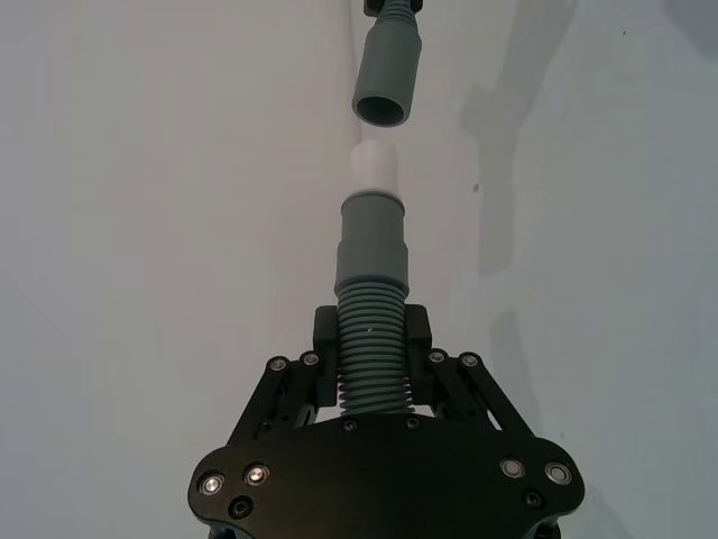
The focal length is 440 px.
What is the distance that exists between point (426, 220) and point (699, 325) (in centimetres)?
17.5

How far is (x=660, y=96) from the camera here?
0.173 meters

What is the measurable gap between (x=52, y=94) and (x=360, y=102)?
375 millimetres

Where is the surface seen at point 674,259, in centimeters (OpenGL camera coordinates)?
(11.1, 0.4, -15.4)

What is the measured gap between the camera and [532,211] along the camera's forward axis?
217mm

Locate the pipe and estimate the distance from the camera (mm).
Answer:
[371,348], 148 mm

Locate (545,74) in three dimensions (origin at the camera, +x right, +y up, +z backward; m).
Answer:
(0.100, 0.104, -0.232)

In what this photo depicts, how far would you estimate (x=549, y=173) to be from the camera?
0.699 feet

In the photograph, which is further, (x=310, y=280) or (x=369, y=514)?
(x=310, y=280)

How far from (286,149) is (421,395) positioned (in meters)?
0.282

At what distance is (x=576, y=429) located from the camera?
0.170 m

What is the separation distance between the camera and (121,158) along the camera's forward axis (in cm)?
39.0

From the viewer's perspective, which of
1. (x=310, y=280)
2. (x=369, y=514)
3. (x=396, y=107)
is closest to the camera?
(x=369, y=514)

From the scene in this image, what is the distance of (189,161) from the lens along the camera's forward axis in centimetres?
38.2

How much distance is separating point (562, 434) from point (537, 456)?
0.082 meters

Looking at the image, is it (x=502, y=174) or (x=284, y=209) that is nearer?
(x=502, y=174)

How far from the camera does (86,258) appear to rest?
1.213ft

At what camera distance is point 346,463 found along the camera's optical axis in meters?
0.105
